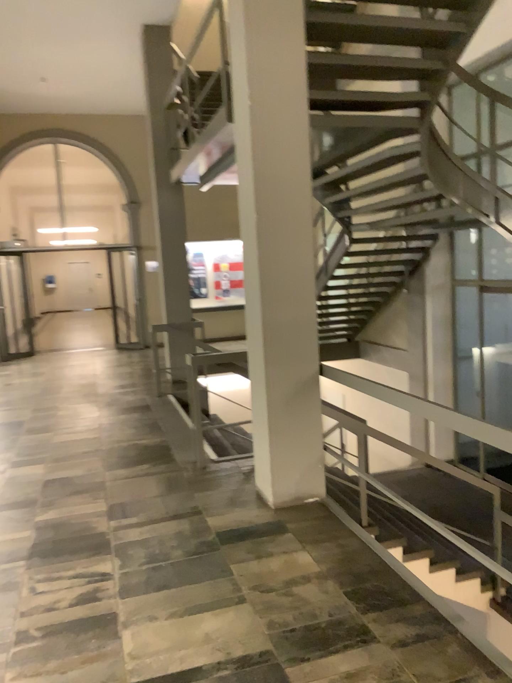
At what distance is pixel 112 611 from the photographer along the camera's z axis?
262 cm

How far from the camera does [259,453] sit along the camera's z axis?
370 centimetres

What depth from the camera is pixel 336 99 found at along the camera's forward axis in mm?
4473

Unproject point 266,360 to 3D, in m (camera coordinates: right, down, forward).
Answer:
(0.08, 0.17, 3.64)

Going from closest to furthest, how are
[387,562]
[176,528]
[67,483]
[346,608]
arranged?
[346,608] → [387,562] → [176,528] → [67,483]

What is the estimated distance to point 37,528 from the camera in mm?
3566

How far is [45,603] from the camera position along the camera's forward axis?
2729 millimetres

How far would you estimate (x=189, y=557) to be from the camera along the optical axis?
308cm

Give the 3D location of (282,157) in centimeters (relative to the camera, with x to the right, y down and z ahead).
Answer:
(17, -107, 347)

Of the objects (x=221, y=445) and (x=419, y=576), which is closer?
(x=419, y=576)

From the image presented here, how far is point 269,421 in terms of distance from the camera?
11.9 feet

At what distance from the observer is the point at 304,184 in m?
3.51

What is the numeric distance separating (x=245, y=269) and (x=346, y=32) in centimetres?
202

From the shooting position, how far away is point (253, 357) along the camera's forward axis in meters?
3.63

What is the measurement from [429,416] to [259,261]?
5.13ft

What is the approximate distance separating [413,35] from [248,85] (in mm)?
1653

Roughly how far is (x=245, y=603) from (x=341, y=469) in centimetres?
123

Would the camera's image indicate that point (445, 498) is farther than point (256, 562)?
No

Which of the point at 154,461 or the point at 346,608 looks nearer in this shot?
the point at 346,608

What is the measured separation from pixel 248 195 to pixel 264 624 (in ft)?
7.60

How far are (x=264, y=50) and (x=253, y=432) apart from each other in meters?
2.34

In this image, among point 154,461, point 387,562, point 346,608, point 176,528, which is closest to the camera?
point 346,608

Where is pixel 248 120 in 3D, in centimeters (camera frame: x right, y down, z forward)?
(-4, -127, 339)
